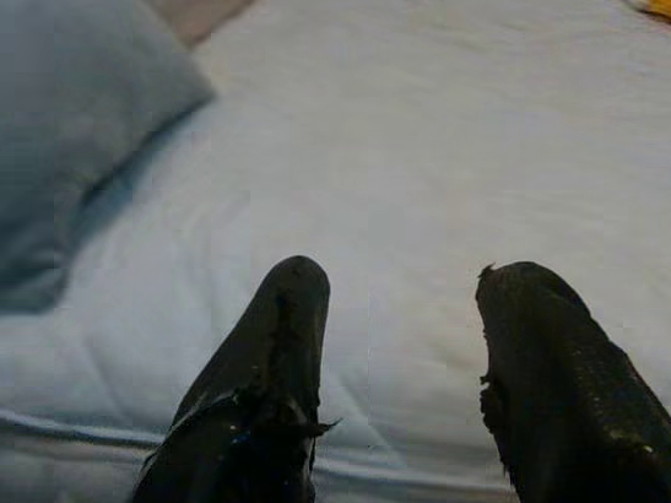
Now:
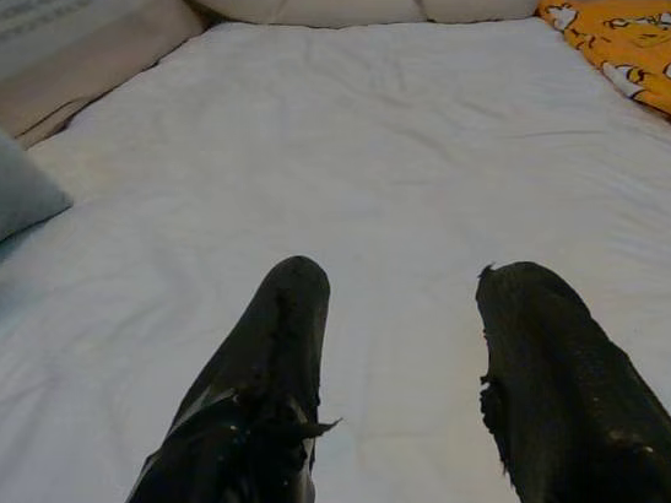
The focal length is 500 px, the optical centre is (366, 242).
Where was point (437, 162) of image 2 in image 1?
[482, 60]
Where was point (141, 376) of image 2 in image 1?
[301, 172]
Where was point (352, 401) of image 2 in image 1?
[439, 177]
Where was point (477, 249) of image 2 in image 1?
[516, 106]
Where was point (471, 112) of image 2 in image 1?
[507, 28]
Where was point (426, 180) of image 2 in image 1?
[474, 71]
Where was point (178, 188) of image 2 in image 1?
[289, 85]
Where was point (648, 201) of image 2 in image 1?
[646, 74]
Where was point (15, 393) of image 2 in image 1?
[226, 182]
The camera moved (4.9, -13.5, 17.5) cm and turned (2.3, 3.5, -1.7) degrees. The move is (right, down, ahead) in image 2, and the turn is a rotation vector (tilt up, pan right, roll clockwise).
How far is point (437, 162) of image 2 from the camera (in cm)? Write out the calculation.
Match in image 1: (482, 60)
Lens distortion: small
Without the rotation = (482, 60) rotated by (-2.3, -3.5, 1.7) degrees = (454, 87)
Parallax in y = 87 - 162 = -75 px
Pixels from centre = 87 - 242 = -155 px
Depth = (focal length × move down - pixels from centre × move ahead) / parallax = (500 × (-13.5) - (-155) × 17.5) / (-75) = (-6750 - (-2712.5)) / (-75) = -4037.5 / (-75) = 53.8 cm
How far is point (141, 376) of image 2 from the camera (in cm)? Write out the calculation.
Match in image 1: (301, 172)
Lens distortion: small
Without the rotation = (301, 172) rotated by (-2.3, -3.5, 1.7) degrees = (272, 189)
Parallax in y = 189 - 376 = -187 px
Pixels from centre = 189 - 242 = -53 px
Depth = (focal length × move down - pixels from centre × move ahead) / parallax = (500 × (-13.5) - (-53) × 17.5) / (-187) = (-6750 - (-927.5)) / (-187) = -5822.5 / (-187) = 31.1 cm
